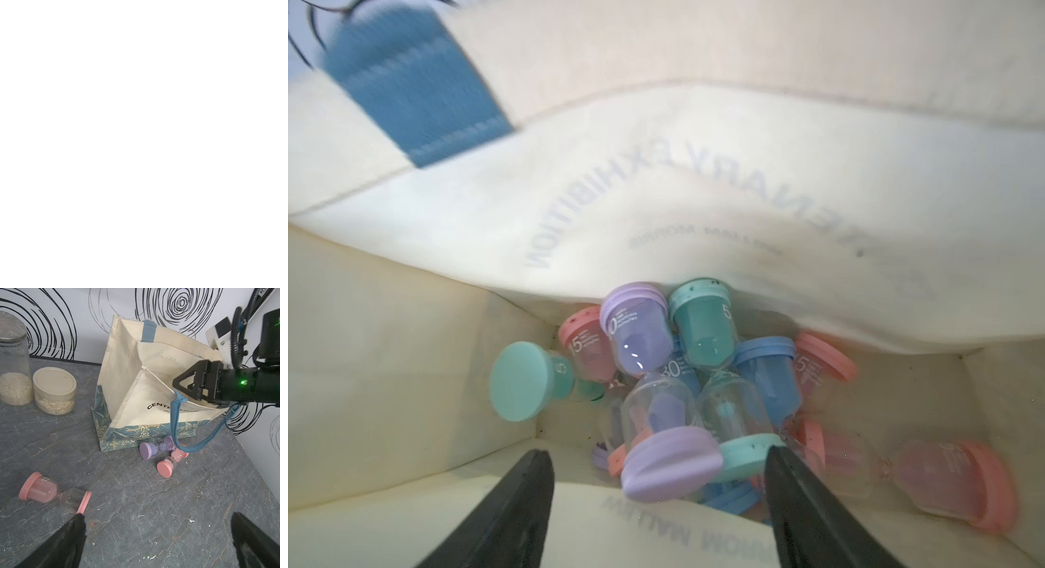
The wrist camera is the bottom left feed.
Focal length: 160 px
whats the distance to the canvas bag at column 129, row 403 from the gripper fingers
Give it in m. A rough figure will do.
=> 0.21 m
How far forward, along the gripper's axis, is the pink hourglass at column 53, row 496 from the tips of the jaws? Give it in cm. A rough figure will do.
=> 13 cm
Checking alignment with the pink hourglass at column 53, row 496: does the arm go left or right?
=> left
